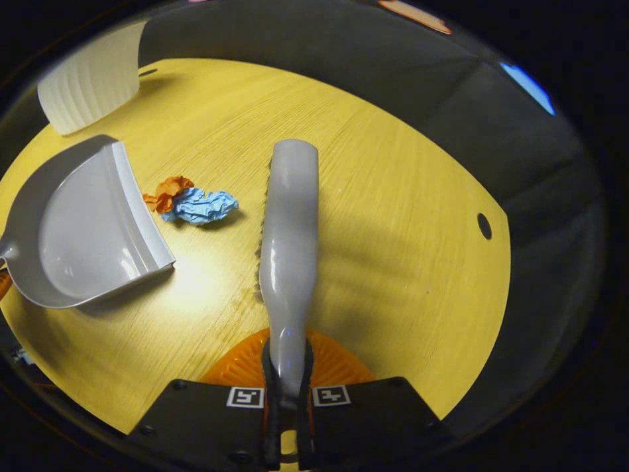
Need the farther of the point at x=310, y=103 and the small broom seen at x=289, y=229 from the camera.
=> point at x=310, y=103
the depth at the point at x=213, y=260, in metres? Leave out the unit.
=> 0.156
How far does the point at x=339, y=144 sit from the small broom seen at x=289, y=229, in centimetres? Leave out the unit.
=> 18.1
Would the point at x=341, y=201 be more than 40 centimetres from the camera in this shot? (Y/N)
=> N
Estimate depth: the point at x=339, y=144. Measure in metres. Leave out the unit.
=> 0.237
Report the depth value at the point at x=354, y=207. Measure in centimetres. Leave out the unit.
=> 20.9
